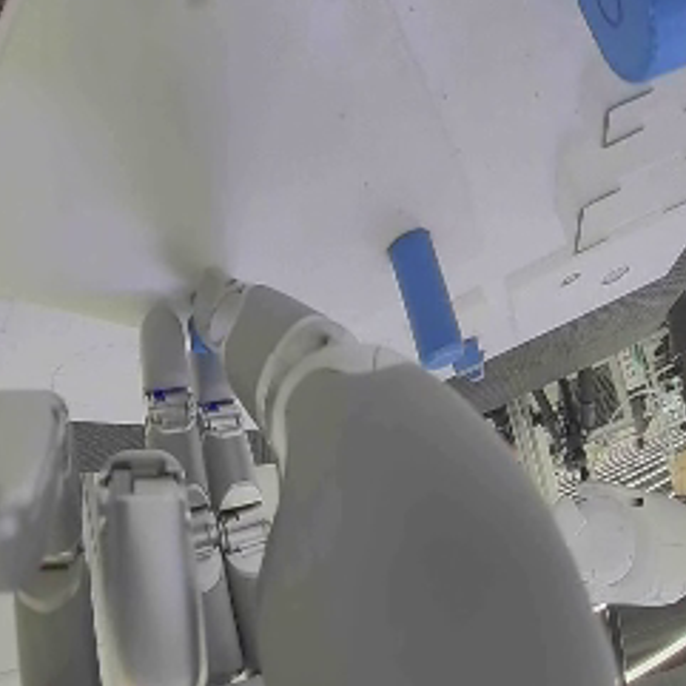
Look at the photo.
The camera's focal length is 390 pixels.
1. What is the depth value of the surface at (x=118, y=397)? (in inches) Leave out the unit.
7.7
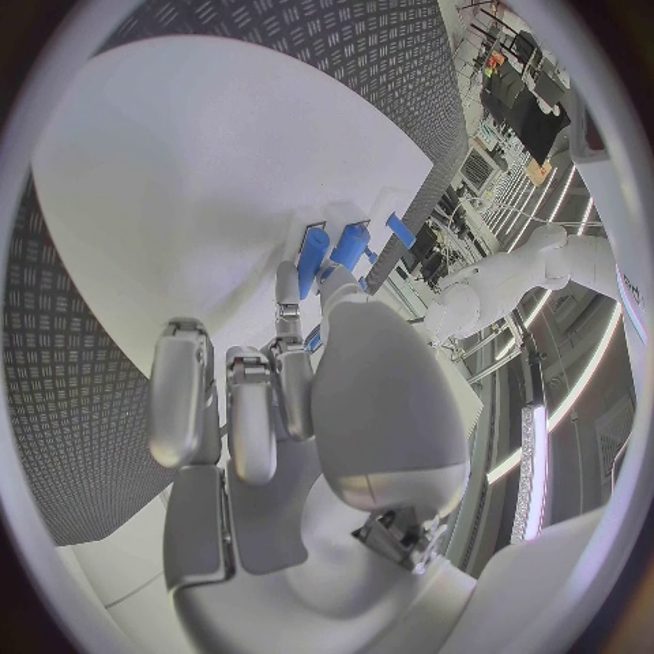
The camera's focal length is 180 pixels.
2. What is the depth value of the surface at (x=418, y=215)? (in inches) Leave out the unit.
15.8
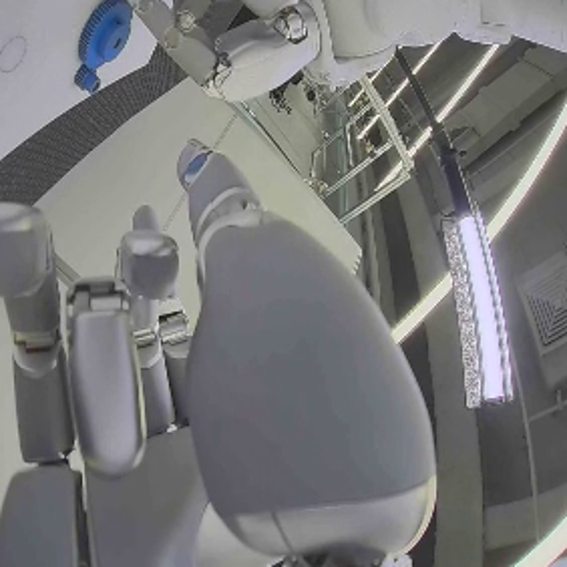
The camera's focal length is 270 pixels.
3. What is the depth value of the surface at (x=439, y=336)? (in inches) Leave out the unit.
71.9
